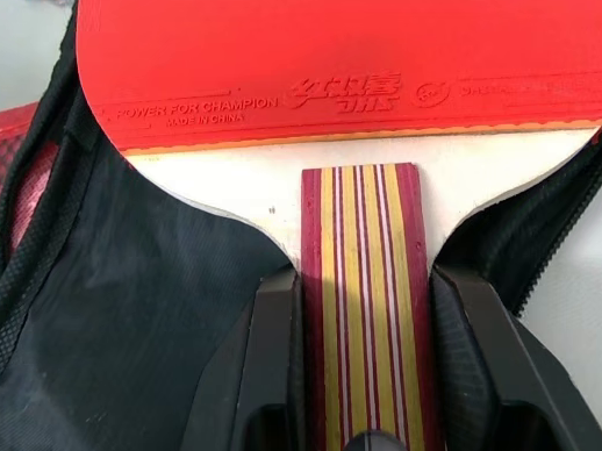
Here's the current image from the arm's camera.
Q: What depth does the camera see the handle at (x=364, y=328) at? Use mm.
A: 79 millimetres
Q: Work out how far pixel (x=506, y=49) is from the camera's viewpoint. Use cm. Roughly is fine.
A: 10 centimetres
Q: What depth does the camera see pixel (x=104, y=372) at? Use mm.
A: 122 millimetres
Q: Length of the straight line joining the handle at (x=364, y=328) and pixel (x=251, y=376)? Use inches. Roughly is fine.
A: 1 inch
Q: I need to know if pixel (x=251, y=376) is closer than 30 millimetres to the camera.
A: no
